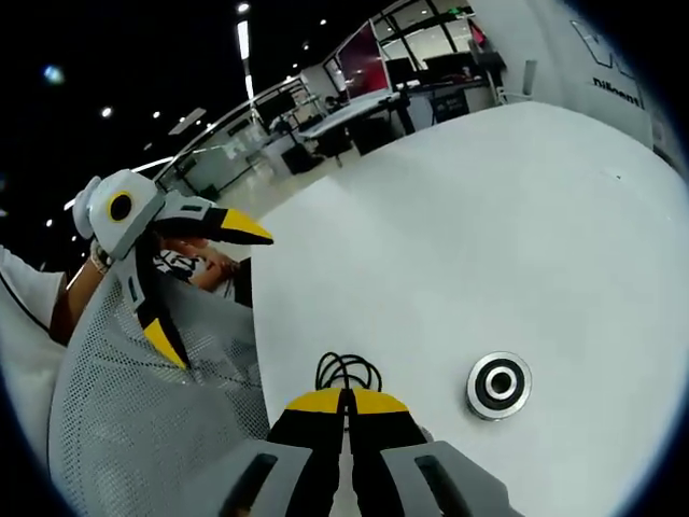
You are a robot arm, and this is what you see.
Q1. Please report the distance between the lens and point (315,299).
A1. Around 9.2 in.

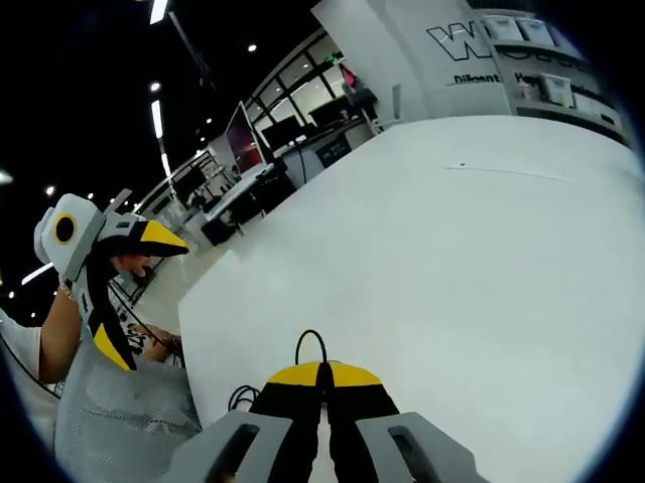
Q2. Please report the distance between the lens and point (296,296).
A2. Around 10.7 in.

